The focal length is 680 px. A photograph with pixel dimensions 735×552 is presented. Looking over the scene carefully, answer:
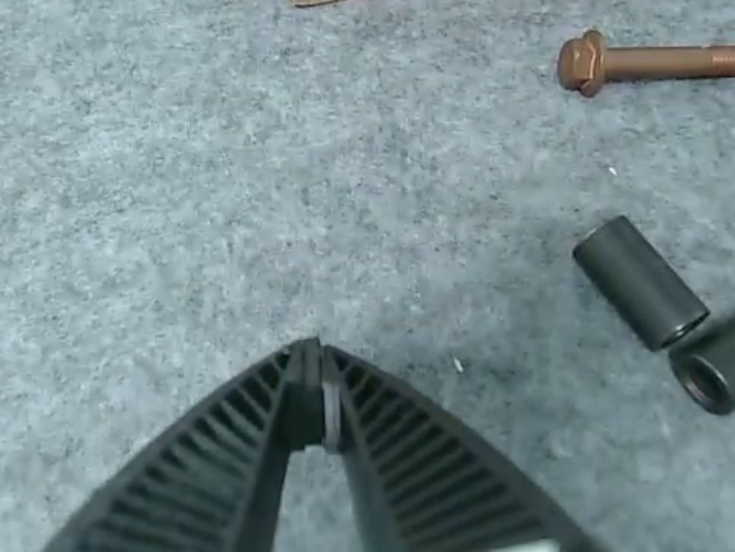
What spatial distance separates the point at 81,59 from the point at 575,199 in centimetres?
17.8

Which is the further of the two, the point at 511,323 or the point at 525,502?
the point at 511,323

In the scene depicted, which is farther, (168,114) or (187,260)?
(168,114)

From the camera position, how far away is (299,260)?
0.20 meters

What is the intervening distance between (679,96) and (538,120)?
0.159 feet

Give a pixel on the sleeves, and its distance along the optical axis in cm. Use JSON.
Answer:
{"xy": [638, 279], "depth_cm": 18.2}

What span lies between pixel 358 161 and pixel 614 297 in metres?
0.09

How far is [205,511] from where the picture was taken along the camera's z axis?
0.09 metres

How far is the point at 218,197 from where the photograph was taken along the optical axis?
213 mm

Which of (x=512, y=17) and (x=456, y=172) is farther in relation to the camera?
(x=512, y=17)

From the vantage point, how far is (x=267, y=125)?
0.743 feet

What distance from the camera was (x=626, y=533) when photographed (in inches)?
6.59

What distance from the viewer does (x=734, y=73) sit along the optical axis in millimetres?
226

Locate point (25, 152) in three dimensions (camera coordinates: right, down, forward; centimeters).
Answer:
(-11.3, -4.1, 22.3)

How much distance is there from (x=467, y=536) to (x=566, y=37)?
20.6 centimetres

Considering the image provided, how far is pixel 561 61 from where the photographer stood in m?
0.22

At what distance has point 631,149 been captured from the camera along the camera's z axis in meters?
0.22

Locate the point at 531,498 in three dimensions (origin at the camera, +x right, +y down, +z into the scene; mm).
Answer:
(20, 27, 86)
